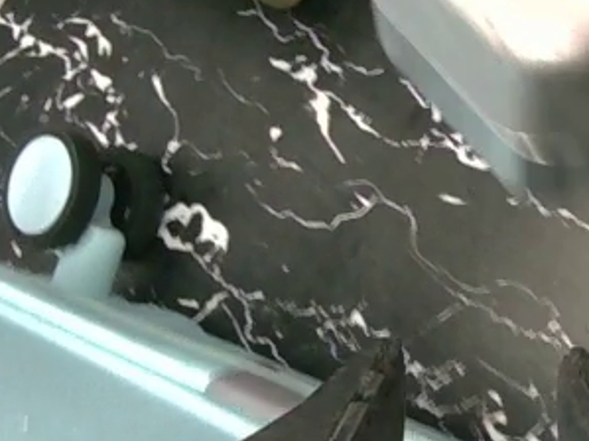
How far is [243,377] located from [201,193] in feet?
0.628

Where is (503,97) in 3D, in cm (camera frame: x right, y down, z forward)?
(2.1, -1.2, 8.4)

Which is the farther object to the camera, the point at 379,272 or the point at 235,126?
the point at 235,126

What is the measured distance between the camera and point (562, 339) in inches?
12.91

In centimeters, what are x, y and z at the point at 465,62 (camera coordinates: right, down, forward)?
(1.8, -1.7, 8.9)

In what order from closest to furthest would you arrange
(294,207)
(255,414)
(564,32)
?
(564,32) < (255,414) < (294,207)

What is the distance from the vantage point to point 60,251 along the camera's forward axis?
0.418m

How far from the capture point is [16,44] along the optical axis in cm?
50.6

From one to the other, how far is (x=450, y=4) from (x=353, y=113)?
308mm

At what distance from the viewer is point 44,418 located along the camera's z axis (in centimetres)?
20.6

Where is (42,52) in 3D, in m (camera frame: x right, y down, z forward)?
(-0.129, -0.089, 0.495)

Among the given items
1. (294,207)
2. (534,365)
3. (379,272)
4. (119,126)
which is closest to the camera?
(534,365)

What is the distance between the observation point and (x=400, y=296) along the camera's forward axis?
0.368 meters

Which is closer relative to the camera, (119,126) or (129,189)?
(129,189)

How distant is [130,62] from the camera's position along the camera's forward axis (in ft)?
1.519

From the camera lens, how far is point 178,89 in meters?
0.445

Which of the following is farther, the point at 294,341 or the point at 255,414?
the point at 294,341

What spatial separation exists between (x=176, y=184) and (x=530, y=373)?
0.199 metres

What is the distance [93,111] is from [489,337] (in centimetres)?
24.3

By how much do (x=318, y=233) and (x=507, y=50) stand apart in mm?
316

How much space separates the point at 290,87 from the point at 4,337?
0.203 meters

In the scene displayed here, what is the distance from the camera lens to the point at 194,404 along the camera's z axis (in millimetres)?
235

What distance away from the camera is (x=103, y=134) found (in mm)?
466
